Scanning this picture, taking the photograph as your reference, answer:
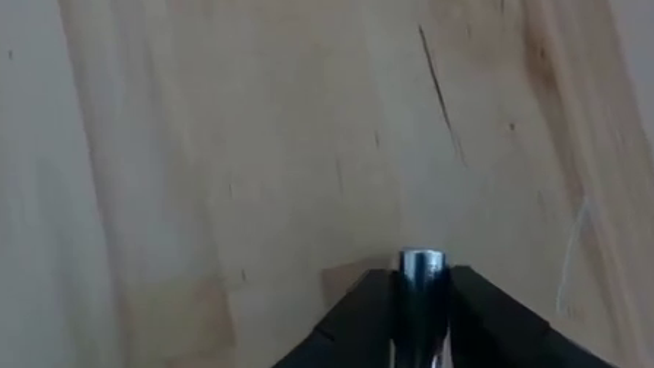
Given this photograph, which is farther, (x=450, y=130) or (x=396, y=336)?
(x=450, y=130)

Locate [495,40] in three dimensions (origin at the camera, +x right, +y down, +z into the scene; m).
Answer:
(0.043, -0.037, 0.121)

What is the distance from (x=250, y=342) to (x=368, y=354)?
0.06m

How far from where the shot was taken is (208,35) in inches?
4.78

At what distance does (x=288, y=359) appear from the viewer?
0.07m

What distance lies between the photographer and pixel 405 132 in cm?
11.8

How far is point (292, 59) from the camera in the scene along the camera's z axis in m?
0.12

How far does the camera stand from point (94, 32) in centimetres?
12.2

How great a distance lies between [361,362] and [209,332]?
6.0cm

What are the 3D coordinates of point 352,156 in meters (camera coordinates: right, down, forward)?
(0.006, -0.007, 0.118)

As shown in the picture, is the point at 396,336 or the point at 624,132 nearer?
the point at 396,336

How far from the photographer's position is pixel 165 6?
122mm

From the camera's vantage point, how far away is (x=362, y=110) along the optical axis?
0.12m

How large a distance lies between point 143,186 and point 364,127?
55 mm

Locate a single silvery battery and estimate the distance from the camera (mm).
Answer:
[419, 324], 96 mm

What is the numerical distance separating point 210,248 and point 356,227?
35 millimetres

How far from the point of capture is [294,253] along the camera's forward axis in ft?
0.38
